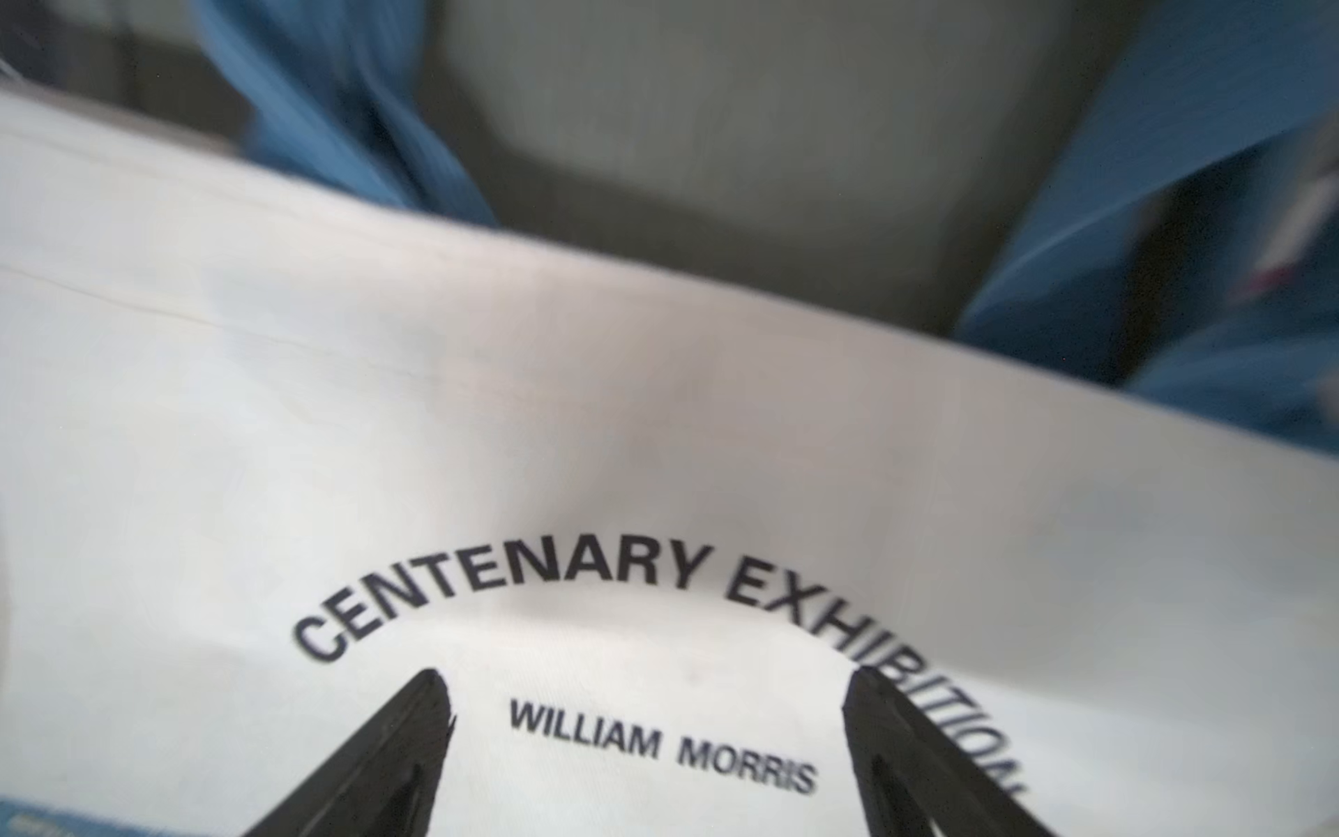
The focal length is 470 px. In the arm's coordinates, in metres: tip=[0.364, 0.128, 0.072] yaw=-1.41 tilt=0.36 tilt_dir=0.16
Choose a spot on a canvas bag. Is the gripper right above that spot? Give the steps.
Canvas bag: at (328, 402)
Spot straight below the gripper: (653, 662)
Gap right in the image ≈ -0.065 m
Gap up in the image ≈ 0.054 m
Image right, in the arm's axes = (cos(yaw), sin(yaw)) = (cos(-1.41), sin(-1.41)) = (0.160, -0.987)
Image up, in the arm's axes = (-sin(yaw), cos(yaw)) = (0.987, 0.160)
Move = gap right × image right + gap up × image up = -0.065 × (0.160, -0.987) + 0.054 × (0.987, 0.160) = (0.043, 0.073) m
Goal = tip + move = (0.364, 0.128) + (0.043, 0.073) = (0.407, 0.201) m
Distance to move = √(0.043² + 0.073²) = 0.085 m
Lined up (within 0.02 m)? 0.085 ≥ 0.02, so no
